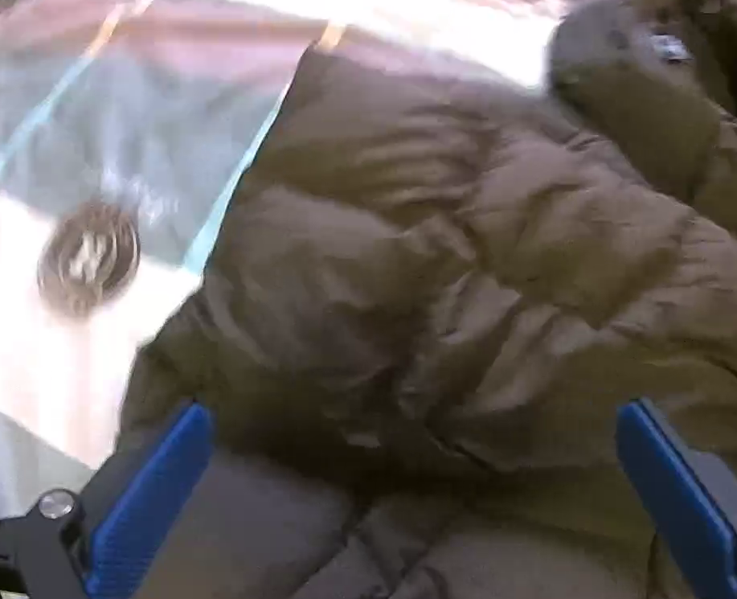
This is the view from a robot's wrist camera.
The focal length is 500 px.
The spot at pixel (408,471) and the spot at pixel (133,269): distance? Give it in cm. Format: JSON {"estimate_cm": 21.1}
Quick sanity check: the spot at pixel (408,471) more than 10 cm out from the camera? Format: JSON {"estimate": true}
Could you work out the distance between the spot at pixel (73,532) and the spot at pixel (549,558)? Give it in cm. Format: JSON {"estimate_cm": 24.4}
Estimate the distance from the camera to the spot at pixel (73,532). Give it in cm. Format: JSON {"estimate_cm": 6.7}
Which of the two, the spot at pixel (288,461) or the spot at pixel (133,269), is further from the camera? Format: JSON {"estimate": "spot at pixel (133,269)"}
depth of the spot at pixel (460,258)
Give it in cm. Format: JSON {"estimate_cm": 24.7}
